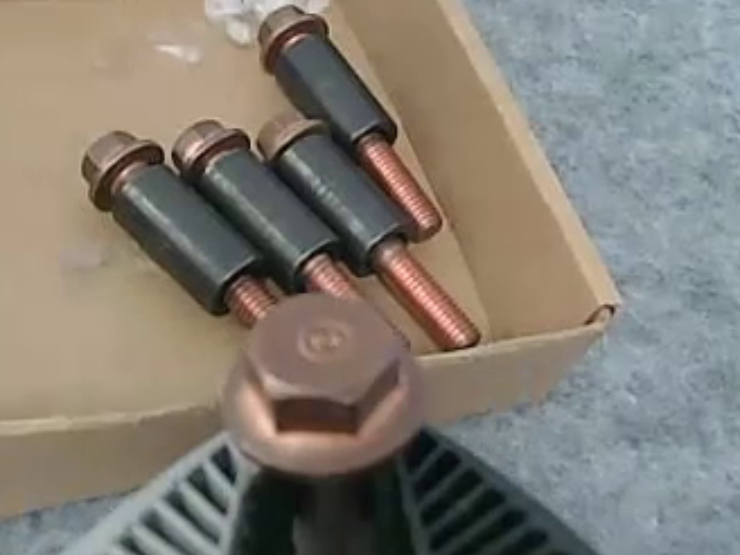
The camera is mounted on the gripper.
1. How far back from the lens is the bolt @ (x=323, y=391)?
Its depth is about 4.3 in.
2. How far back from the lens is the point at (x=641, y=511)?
Its depth is about 10.3 in.
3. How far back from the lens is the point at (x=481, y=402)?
Its depth is about 10.3 in.
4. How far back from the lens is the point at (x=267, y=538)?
Its depth is about 4.3 in.
